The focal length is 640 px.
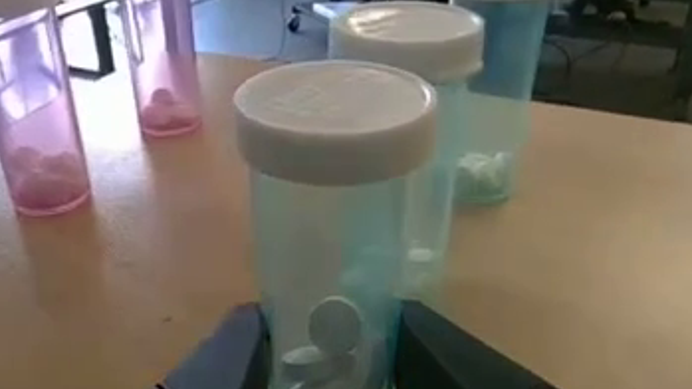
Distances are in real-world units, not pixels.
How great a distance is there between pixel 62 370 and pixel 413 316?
7.2 centimetres

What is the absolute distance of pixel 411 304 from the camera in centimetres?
10.6

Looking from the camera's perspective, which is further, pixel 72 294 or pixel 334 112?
pixel 72 294

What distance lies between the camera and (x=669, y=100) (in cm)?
279.0

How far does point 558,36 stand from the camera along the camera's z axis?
318.8 cm

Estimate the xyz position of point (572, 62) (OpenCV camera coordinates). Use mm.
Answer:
(1025, -603, 3103)

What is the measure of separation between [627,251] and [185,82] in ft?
0.476

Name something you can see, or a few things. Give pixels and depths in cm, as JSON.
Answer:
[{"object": "medicine bottles", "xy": [336, 259], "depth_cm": 8.4}]

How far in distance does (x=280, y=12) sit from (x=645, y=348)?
395.8cm

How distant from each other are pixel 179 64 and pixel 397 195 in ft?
0.505

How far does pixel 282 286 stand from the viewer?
0.088 metres

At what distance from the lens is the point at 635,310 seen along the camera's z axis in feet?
0.449

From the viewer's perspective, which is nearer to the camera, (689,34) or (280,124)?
(280,124)

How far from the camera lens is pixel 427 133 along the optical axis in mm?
79

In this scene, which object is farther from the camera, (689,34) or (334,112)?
(689,34)

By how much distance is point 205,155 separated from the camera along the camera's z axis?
7.78 inches

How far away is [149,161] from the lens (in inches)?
7.60

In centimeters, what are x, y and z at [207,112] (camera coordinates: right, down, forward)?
(-5.0, -2.9, 22.6)
